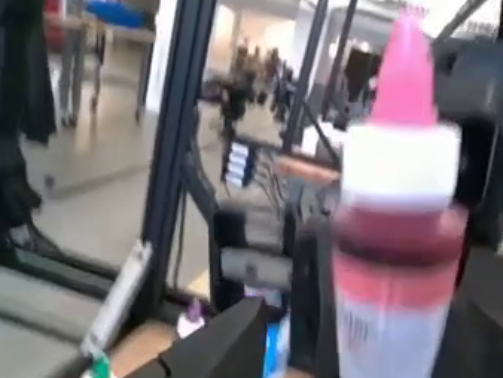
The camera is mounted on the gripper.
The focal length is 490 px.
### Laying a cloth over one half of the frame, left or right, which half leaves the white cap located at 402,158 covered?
Right

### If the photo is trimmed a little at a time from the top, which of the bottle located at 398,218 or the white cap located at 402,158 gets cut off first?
The white cap

